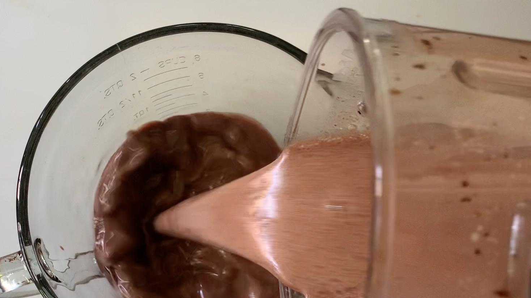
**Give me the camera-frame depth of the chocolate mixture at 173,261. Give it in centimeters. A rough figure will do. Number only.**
37

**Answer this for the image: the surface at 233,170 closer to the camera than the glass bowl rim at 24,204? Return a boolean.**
False

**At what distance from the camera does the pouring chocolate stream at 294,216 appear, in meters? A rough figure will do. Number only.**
0.24

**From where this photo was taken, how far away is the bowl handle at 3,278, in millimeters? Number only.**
314

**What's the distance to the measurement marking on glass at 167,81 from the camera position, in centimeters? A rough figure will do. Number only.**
34

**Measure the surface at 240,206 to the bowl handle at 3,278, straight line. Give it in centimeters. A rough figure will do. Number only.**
15

